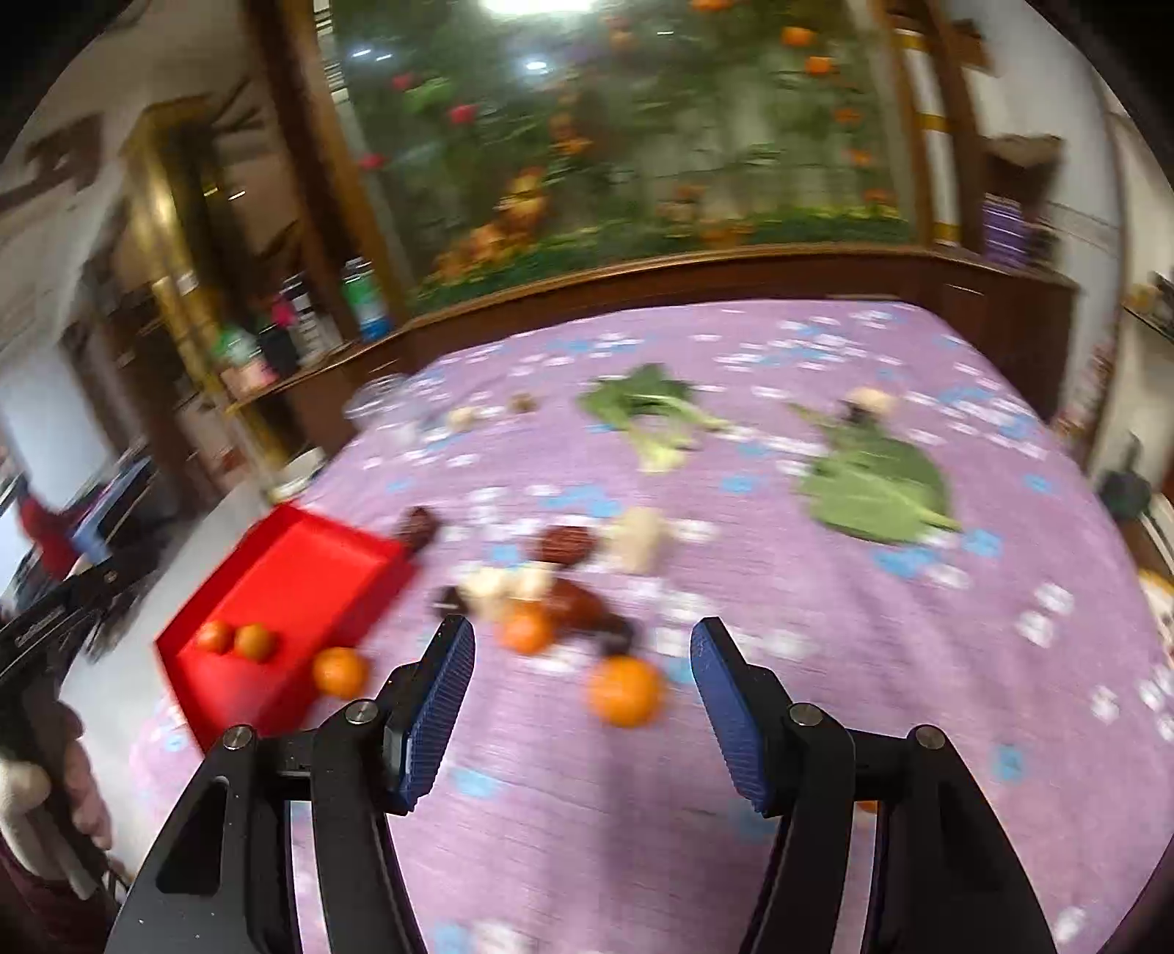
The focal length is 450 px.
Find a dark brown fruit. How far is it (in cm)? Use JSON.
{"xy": [564, 544], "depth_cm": 29.4}
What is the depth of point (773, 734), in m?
0.069
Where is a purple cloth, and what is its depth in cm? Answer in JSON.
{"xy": [560, 829], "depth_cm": 17.1}
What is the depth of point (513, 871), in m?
0.157
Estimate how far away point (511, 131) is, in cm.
99.2
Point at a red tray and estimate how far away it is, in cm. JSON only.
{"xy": [315, 581], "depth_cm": 36.2}
